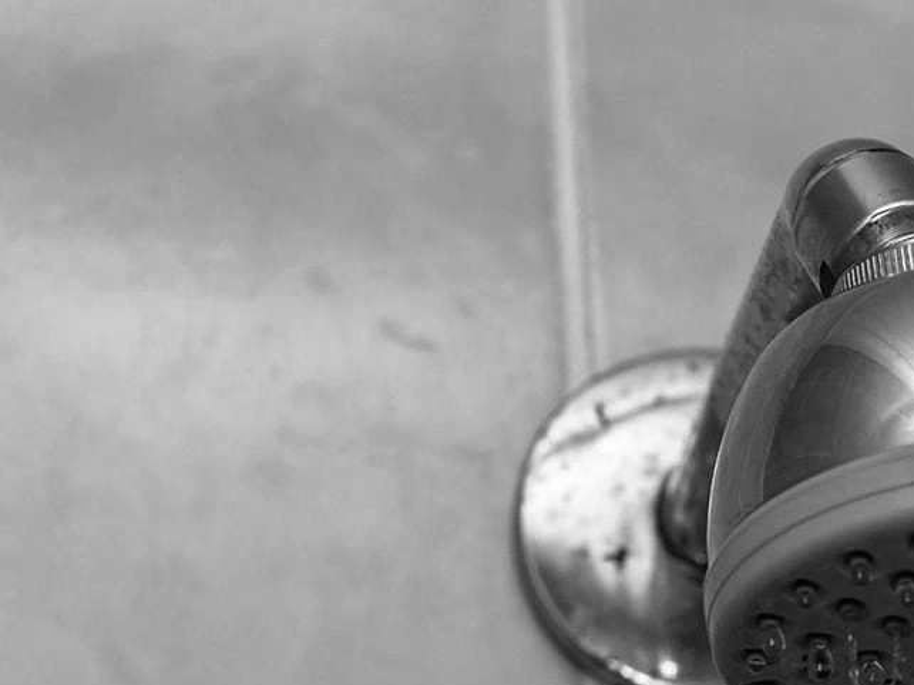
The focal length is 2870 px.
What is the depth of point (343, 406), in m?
0.56
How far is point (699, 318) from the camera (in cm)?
58.9
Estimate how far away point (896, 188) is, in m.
0.48
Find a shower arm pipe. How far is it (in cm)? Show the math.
Location: (792, 282)
Edges: (658, 524), (890, 145)
Size in the image = sqrt((890 - 658)^2 + (524 - 145)^2) = 444 px
True size: about 7.6 cm
Depth = focal length * true size / size in the image = 2870 * 7.6 / 444 = 49.1 cm
